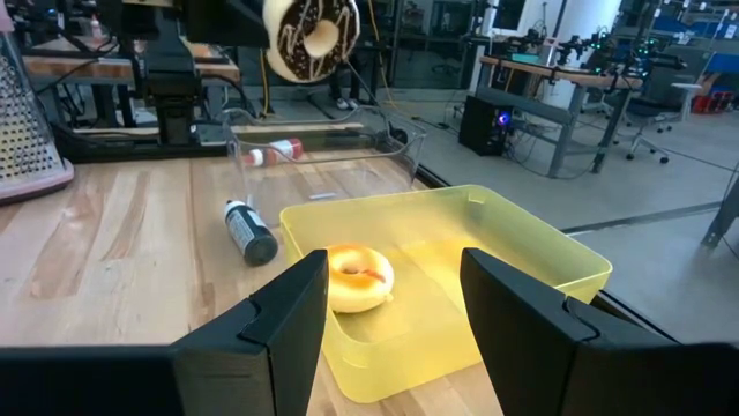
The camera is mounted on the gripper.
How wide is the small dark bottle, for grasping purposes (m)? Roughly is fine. 0.03m
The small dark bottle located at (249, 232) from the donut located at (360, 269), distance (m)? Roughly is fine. 0.12m
